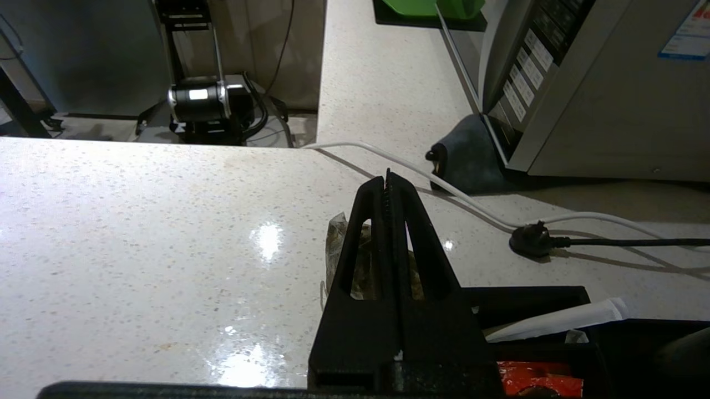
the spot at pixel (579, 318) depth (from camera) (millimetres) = 233
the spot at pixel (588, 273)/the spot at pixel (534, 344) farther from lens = spot at pixel (588, 273)
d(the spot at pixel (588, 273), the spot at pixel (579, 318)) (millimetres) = 160
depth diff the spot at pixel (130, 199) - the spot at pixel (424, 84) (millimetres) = -192
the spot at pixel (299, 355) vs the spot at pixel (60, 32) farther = spot at pixel (60, 32)
